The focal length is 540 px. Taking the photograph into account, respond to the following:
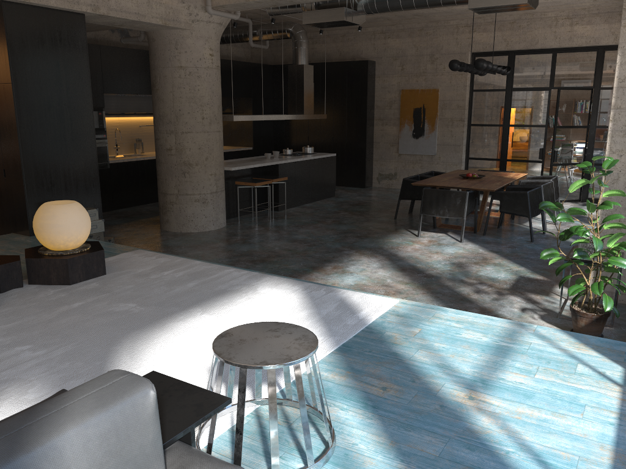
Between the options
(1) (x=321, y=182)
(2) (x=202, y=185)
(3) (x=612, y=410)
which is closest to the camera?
(3) (x=612, y=410)

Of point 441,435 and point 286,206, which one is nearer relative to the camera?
point 441,435

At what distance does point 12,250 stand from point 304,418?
4707mm

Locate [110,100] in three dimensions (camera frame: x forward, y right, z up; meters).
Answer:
(11.21, -4.19, 2.78)

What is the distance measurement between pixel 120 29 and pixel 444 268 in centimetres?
861

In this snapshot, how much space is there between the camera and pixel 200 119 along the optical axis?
8247 millimetres

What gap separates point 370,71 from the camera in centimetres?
1280

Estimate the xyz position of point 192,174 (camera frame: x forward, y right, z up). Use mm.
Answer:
(8364, -1853, 929)

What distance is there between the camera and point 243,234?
8.40 meters

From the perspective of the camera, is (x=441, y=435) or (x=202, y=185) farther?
(x=202, y=185)

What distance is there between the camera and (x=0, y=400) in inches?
108

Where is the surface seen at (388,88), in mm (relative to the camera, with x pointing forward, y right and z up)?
(12939, 1802, 3494)

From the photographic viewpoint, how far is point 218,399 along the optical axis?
2014 millimetres

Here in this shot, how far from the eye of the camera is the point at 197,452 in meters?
1.73

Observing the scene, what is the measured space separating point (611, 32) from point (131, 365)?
10936 millimetres

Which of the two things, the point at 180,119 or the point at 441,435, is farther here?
the point at 180,119

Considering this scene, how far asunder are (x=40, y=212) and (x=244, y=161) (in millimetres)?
5727

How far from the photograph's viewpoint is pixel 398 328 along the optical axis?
144 inches

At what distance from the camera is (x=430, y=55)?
12269 mm

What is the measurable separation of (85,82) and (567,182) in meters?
9.33

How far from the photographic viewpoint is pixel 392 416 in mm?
2611

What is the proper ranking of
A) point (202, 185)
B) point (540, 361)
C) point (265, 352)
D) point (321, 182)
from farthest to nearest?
point (321, 182) > point (202, 185) > point (540, 361) > point (265, 352)

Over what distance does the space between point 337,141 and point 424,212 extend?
5757 millimetres
